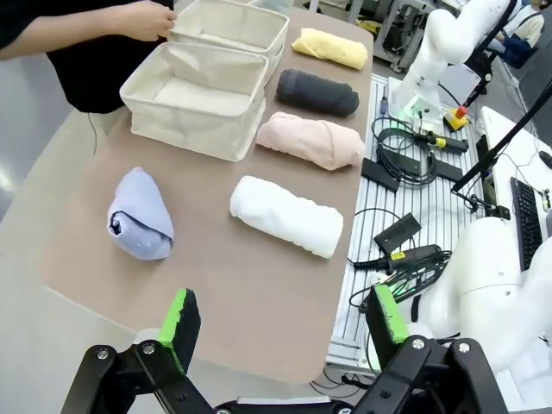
the towel at <265, 206> physical width: 0.080 m
the towel at <265, 206> overall length: 0.206 m
